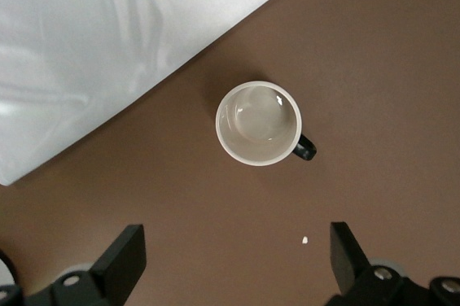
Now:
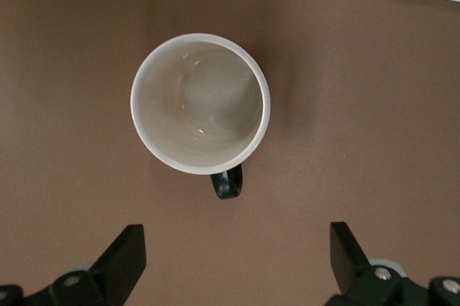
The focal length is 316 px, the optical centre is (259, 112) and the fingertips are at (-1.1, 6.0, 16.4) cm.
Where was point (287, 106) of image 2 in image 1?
[300, 86]
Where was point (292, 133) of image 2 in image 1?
[317, 97]
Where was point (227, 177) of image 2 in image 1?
[301, 146]
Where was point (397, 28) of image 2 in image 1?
out of view
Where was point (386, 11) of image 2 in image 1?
out of view
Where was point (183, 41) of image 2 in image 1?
[223, 104]
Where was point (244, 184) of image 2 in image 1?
[315, 143]
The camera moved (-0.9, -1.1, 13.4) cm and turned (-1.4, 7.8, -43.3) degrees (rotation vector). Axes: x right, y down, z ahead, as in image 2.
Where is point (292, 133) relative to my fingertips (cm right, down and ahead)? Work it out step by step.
In image 1: (317, 97)
Lens distortion: small
Without the rotation = (317, 97) rotated by (1.4, -7.8, 43.3) degrees = (275, 118)
Shift in x = 275 - 292 = -17 px
Pixels from centre = 275 - 259 = 16 px
Depth = (focal length · move right - pixels from centre · move ahead) / shift = (316 · (-0.9) - 16 · 13.4) / (-17) = (-284.4 - 214.4) / (-17) = -498.8 / (-17) = 29.3 cm
Right of the camera = (x - centre x) · depth / focal length = (292 - 259) · 29.3 / 316 = 3.1 cm
Down from the camera = (y - centre y) · depth / focal length = (133 - 112) · 29.3 / 316 = 1.9 cm
From the fingertips = (right, down, depth) - fingertips = (3.1, 1.9, 29.3) - (-1.1, 6.0, 16.4) = (4.2, -4.1, 12.9) cm
Is that point where the fingertips would close? no
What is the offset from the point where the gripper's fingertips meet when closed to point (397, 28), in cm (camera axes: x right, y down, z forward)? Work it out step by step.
In image 1: out of view, so can't triangulate
Depth ≈ 28.2 cm
Right of the camera ≈ 12.5 cm
Down from the camera ≈ -7.6 cm
From the fingertips = (right, down, depth) - fingertips = (12.5, -7.6, 28.2) - (-1.1, 6.0, 16.4) = (13.6, -13.6, 11.8) cm
Is that point where the fingertips would close? no
